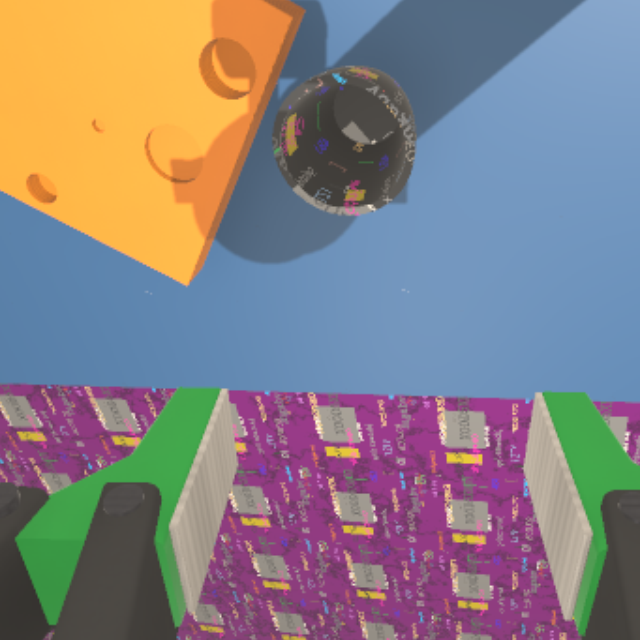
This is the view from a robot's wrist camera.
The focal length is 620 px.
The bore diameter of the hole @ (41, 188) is 2.2 centimeters.
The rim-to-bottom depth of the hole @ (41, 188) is 1.4 centimeters.
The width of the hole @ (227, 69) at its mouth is 3.4 centimeters.
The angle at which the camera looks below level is 52 degrees.
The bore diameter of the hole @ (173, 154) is 3.9 centimeters.
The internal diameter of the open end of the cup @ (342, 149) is 6.7 centimeters.
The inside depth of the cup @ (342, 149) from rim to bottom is 6.9 centimeters.
